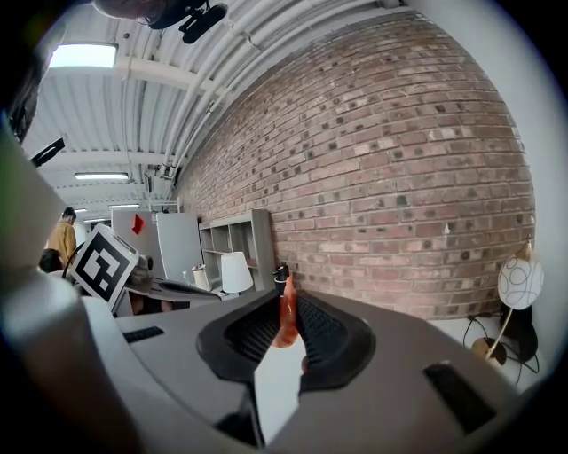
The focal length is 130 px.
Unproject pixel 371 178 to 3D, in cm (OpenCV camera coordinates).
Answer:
(33.5, -18.4, 46.6)

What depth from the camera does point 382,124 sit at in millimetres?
399

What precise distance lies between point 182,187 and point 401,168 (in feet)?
10.45

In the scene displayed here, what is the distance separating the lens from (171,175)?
2.08 m

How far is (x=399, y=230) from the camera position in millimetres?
420

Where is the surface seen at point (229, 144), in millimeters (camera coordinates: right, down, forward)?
(-519, -725, 1053)

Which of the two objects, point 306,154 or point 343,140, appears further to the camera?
point 306,154

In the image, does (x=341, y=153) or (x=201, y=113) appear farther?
(x=201, y=113)

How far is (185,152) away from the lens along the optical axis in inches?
61.31

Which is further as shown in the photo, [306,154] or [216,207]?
[216,207]

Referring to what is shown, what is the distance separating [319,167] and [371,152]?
0.788 feet

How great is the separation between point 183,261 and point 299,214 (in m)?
1.49

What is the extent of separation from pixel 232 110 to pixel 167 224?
139.2 cm

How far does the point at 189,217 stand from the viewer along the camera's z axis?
1.41 meters

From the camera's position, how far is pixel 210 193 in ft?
4.38

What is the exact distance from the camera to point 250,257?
953 millimetres

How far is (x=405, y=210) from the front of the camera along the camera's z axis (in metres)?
0.40

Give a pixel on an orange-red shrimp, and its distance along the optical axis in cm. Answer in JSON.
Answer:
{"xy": [286, 312], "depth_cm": 10.1}
